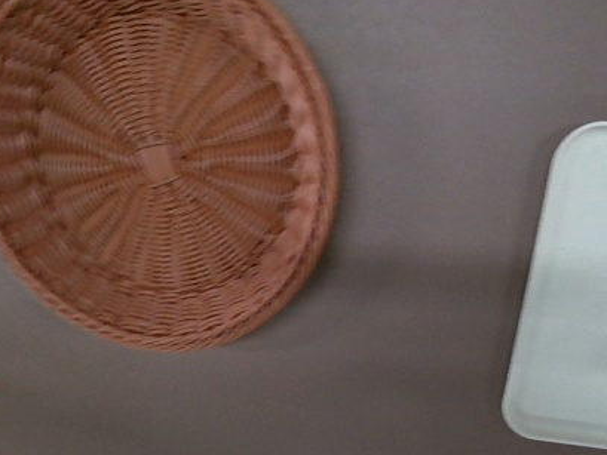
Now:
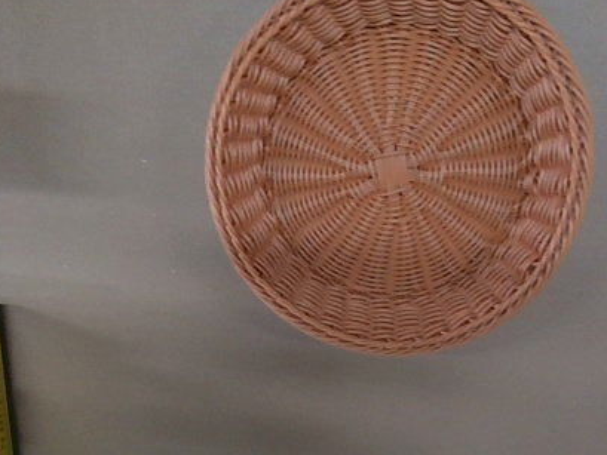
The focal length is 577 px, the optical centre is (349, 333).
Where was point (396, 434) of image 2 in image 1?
[209, 434]
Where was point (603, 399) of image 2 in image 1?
[412, 397]
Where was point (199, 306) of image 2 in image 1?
[3, 303]
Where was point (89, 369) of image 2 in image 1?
out of view
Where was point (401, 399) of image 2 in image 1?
[209, 397]
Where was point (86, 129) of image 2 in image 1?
out of view
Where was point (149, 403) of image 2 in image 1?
out of view
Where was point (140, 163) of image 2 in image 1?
out of view
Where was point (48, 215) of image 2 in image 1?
out of view
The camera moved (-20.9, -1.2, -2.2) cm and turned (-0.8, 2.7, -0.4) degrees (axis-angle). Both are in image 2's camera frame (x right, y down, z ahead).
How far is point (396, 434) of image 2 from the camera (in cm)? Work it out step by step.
Same point in image 1: (209, 434)
Lens distortion: small
With the camera's turn undone = (209, 434) rotated by (0.8, -2.7, 0.4) degrees = (180, 426)
Shift in x = 180 − 396 = -216 px
Pixels from centre = 180 − 349 = -169 px
Depth = (focal length × move right − pixels from centre × move ahead) / shift = (577 × (-20.9) − (-169) × (-2.2)) / (-216) = (-12059.3 − 371.8) / (-216) = -12431.1 / (-216) = 57.6 cm
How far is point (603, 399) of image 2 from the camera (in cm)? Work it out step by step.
Same point in image 1: (412, 397)
Lens distortion: small
With the camera's turn undone = (412, 397) rotated by (0.8, -2.7, 0.4) degrees = (384, 389)
Shift in x = 384 − 603 = -219 px
Pixels from centre = 384 − 349 = 35 px
Depth = (focal length × move right − pixels from centre × move ahead) / shift = (577 × (-20.9) − 35 × (-2.2)) / (-219) = (-12059.3 − (-77)) / (-219) = -11982.3 / (-219) = 54.7 cm
